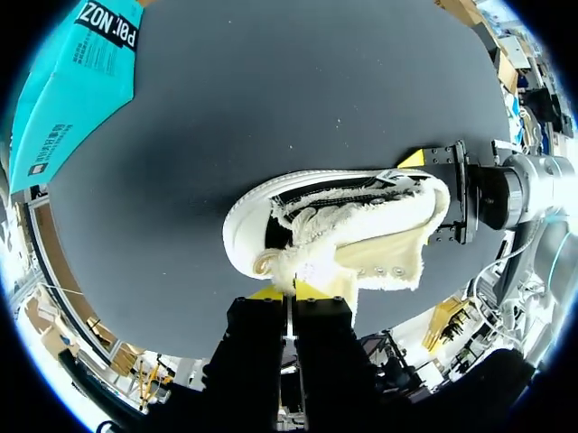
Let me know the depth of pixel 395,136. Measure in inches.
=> 7.7 inches
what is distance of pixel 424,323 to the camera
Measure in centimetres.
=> 150.1 centimetres
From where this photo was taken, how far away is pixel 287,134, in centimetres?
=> 18.7 centimetres
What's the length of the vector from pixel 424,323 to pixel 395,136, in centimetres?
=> 235.2 centimetres
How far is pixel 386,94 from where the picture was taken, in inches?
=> 7.1 inches
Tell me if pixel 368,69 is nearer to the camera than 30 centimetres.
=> yes
